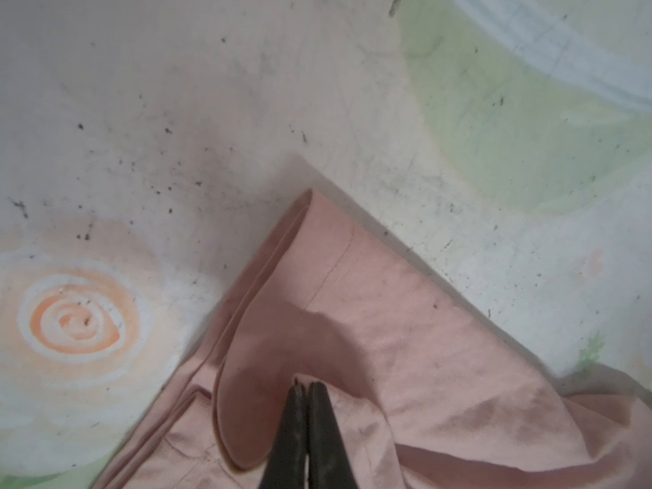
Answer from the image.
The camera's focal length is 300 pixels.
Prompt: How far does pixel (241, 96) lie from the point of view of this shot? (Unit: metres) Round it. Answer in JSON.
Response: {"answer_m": 0.09}

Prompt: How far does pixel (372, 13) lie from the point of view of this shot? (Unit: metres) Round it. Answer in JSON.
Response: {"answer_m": 0.10}

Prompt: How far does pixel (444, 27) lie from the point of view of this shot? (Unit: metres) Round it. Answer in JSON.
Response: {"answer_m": 0.11}

